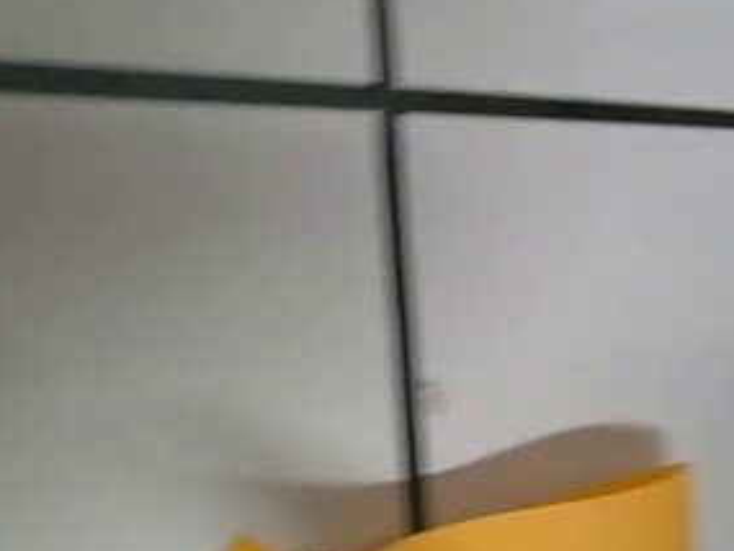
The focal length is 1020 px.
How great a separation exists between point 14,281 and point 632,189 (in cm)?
10.3

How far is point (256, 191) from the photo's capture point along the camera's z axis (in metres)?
0.140

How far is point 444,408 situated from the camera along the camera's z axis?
0.506 ft

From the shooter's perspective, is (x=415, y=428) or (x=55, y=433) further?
(x=415, y=428)

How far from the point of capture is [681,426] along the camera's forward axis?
7.13 inches

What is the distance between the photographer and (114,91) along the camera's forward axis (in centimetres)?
13.1

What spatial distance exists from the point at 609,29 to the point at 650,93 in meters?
0.015

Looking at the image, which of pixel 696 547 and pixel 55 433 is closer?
pixel 55 433

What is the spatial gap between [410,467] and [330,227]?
0.121 ft

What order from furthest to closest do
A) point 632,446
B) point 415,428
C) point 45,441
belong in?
point 632,446 > point 415,428 > point 45,441

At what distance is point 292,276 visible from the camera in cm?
14.2

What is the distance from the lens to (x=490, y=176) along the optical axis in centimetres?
16.1

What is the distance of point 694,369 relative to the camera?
0.184 metres

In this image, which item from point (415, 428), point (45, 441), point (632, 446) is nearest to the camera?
point (45, 441)

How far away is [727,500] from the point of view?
0.187 m

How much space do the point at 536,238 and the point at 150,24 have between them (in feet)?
0.223

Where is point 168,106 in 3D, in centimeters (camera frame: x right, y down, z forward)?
(-2.5, -2.2, 13.5)

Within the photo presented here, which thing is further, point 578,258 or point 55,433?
point 578,258

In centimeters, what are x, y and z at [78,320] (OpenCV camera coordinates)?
(-3.3, 0.5, 12.8)

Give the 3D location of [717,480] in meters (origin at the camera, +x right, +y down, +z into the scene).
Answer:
(0.066, 0.039, 0.186)

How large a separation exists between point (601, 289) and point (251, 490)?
70mm

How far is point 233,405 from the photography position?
0.450 feet

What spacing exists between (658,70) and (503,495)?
8.3 cm
